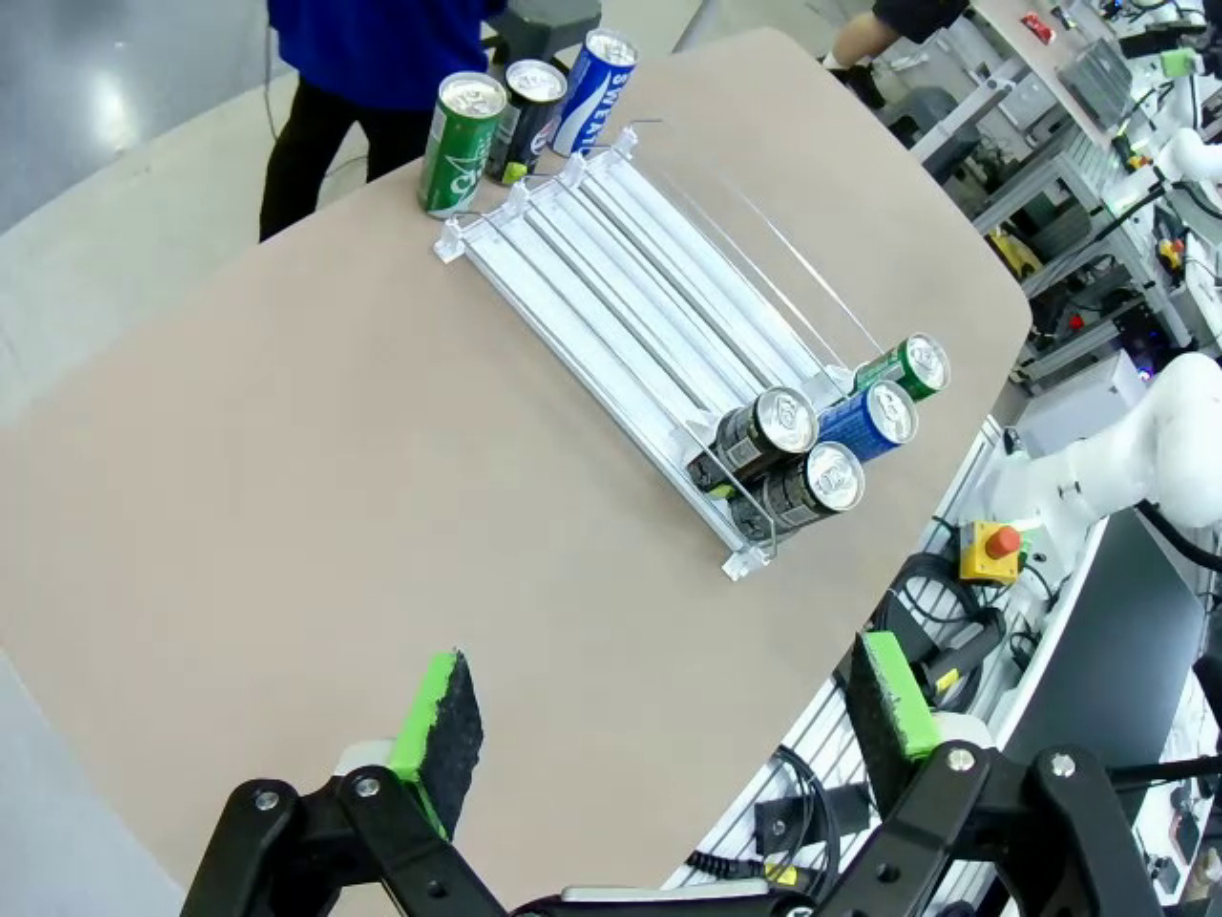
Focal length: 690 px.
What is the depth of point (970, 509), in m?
0.899
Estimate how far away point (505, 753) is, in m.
0.461
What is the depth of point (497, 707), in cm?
46.9
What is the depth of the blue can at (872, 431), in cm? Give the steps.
Real size ≈ 5.0 cm
Opposite edges: (854, 395), (883, 453)
Size in pixels = √((883 - 854)² + (453 - 395)²) = 65 px
Distance from the camera = focal length · real size / size in pixels = 690 · 5.0 / 65 = 53.1 cm
